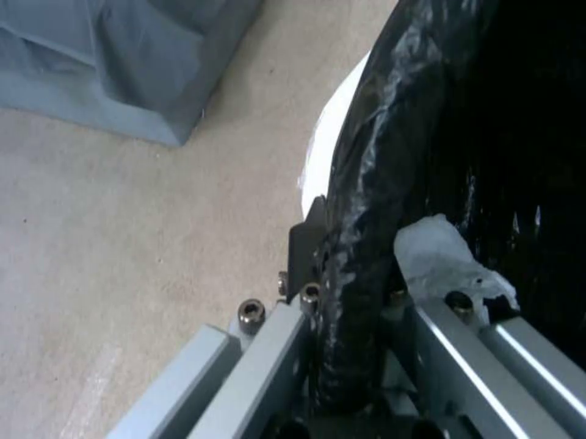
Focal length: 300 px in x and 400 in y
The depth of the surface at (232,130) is 657 mm.
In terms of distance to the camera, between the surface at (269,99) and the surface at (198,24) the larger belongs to the surface at (269,99).
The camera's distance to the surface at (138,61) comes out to 494 mm.
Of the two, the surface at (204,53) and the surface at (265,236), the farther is the surface at (204,53).
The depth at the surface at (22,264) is 684 mm.
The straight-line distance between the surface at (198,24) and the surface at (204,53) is 96 mm.
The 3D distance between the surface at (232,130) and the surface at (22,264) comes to 542 mm.
